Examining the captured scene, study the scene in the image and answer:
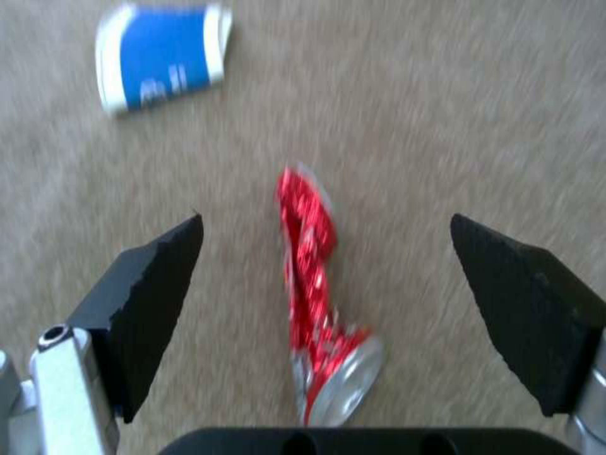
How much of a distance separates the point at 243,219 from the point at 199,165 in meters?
0.054

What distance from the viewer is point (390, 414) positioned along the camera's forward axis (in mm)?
168

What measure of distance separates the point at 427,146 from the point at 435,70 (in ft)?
0.193

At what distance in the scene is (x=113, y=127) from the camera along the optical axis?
26.0cm

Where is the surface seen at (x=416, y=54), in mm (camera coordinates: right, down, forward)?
(95, -108, 254)

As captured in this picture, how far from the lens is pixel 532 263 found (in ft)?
0.281

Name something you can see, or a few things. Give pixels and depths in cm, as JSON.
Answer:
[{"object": "crushed red can", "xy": [315, 278], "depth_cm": 16.0}]

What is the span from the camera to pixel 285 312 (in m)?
0.192

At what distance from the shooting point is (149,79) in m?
0.263

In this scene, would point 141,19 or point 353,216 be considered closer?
point 353,216

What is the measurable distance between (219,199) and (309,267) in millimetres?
97

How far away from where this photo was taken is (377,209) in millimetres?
210

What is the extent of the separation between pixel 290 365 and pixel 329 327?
0.145 ft

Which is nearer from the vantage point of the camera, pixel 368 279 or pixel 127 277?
pixel 127 277

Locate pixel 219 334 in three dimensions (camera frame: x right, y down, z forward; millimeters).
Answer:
(-53, 52, 192)

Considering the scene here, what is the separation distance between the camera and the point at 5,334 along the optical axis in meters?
0.206

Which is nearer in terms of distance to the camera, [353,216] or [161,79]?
[353,216]

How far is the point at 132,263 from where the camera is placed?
0.088 m
